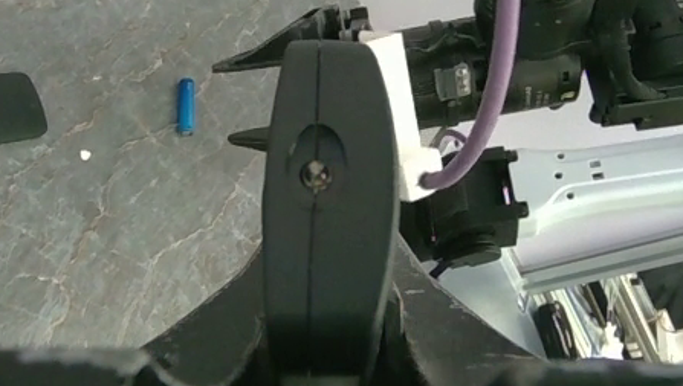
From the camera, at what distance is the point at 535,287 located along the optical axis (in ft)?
2.96

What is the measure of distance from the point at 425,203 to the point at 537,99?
0.718 feet

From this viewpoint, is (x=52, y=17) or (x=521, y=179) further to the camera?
(x=521, y=179)

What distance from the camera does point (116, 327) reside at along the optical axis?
1.238 ft

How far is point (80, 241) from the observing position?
0.37 meters

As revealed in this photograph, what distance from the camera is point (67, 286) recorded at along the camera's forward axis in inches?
14.11

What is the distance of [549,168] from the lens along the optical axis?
1.698ft

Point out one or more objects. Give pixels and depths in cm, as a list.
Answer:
- remote (329,144): 7.2 cm

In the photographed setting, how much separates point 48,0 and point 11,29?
3.7 cm

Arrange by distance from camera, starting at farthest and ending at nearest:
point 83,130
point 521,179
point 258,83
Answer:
point 258,83 → point 521,179 → point 83,130

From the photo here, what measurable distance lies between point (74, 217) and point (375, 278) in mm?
340

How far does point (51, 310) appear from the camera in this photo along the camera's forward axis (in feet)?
1.14

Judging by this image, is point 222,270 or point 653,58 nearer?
point 653,58

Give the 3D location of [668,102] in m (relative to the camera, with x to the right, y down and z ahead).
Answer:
(0.164, -0.045, 0.325)

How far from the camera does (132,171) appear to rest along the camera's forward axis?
41.6 centimetres

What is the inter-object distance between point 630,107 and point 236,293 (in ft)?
0.94

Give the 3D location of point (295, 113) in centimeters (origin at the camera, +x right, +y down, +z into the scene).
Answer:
(-0.5, -0.9, 7.3)

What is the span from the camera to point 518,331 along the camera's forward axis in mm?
857
